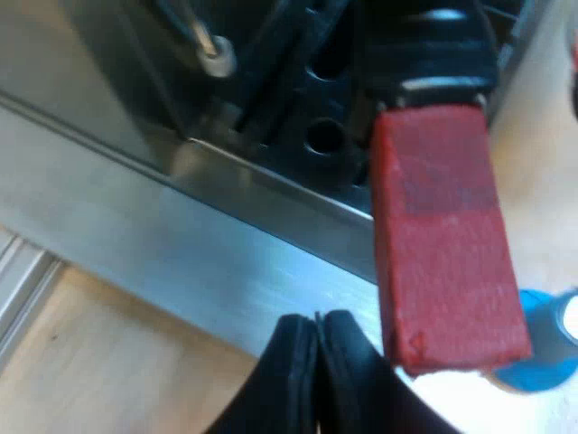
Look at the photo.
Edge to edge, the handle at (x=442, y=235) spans 0.021 meters.
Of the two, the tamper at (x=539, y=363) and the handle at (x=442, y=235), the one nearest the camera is the handle.
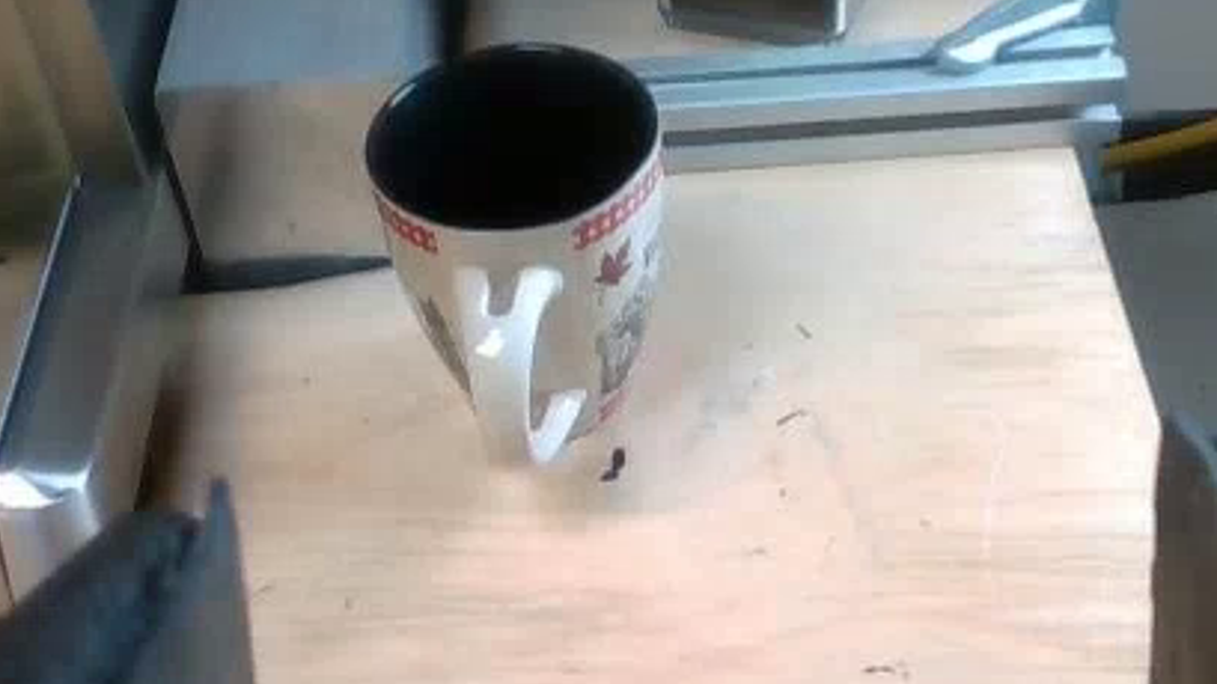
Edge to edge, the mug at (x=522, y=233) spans 0.075 meters.
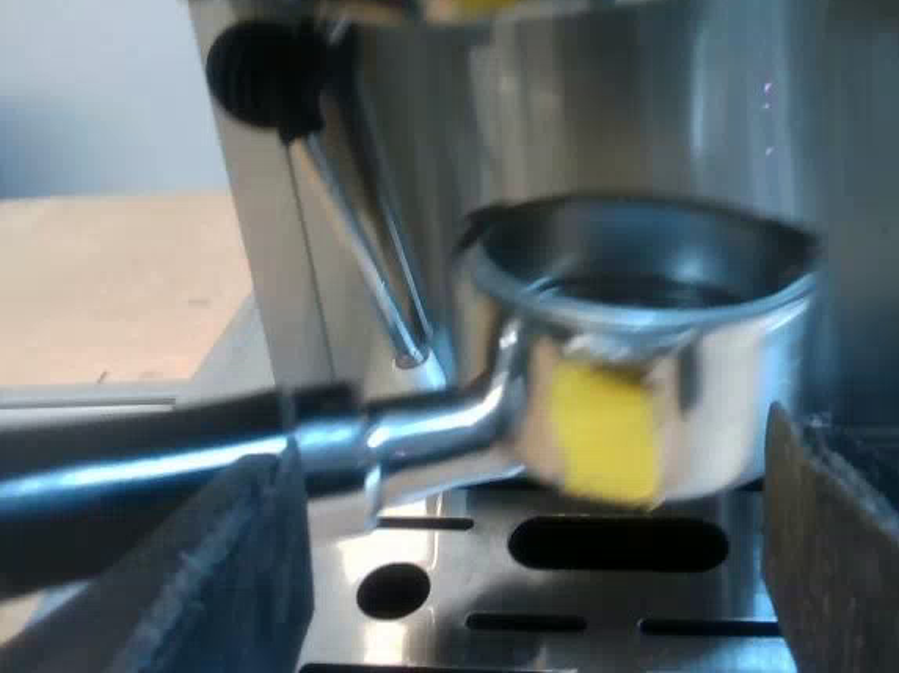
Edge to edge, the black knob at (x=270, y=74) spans 0.028 meters.
